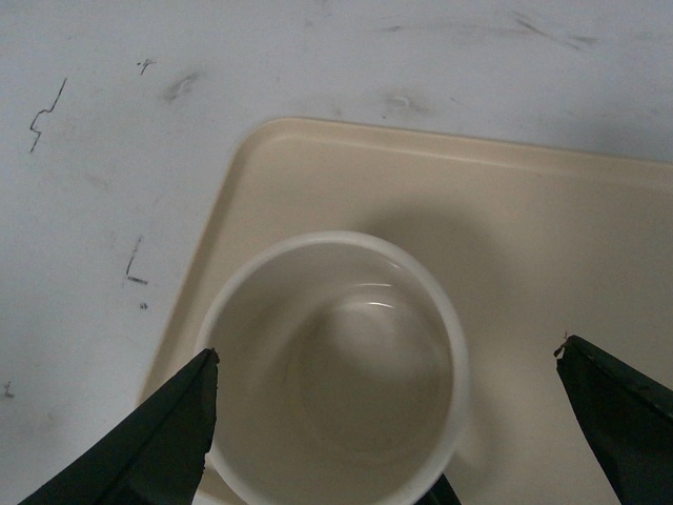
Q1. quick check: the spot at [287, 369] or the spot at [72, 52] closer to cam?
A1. The spot at [287, 369]

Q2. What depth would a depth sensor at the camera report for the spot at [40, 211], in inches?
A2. About 12.0 inches

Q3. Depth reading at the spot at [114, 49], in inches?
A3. About 13.9 inches

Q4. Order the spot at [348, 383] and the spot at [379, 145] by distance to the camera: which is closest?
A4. The spot at [348, 383]

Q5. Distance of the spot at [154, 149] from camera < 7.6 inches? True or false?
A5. False

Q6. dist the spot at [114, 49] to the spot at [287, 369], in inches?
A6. About 12.5 inches

